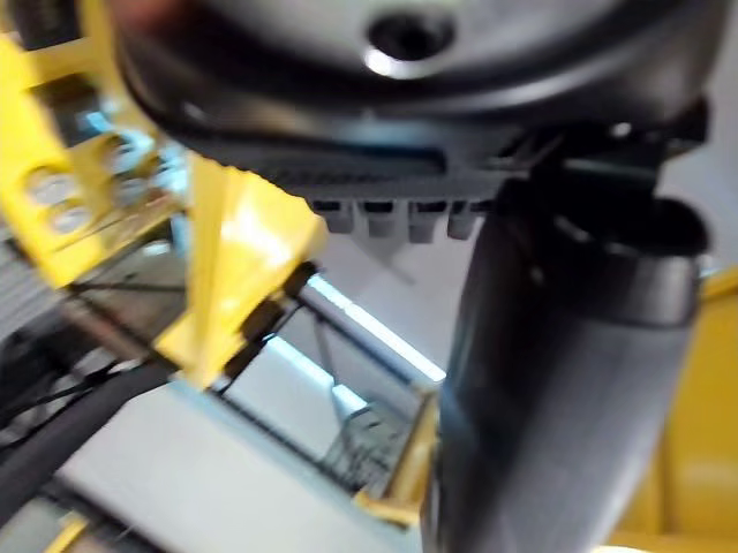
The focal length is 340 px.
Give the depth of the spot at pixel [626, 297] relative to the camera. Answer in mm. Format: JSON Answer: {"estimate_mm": 44}
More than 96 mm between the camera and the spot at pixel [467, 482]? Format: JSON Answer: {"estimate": false}
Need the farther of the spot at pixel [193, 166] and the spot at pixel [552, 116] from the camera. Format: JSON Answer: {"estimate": "spot at pixel [193, 166]"}
